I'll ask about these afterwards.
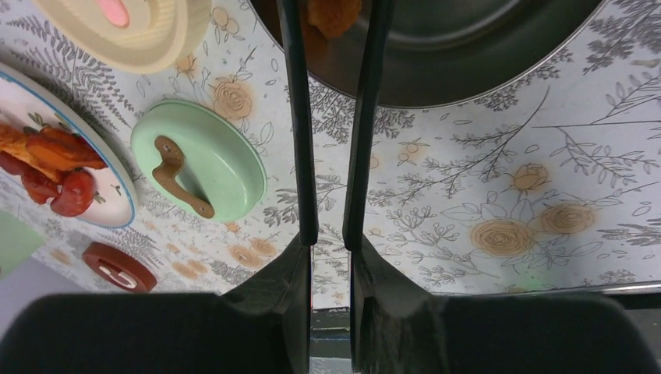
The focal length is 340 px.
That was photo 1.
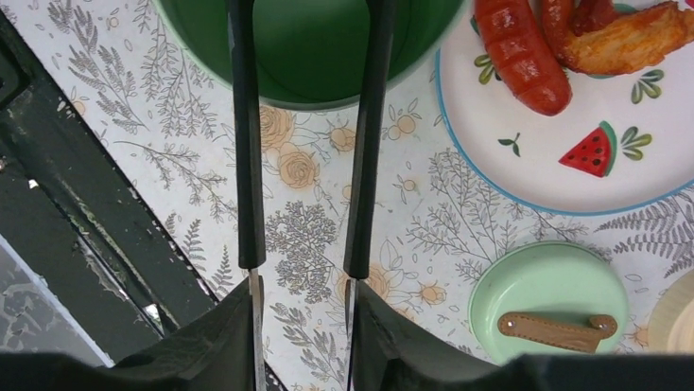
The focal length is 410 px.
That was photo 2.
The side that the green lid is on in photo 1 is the left.
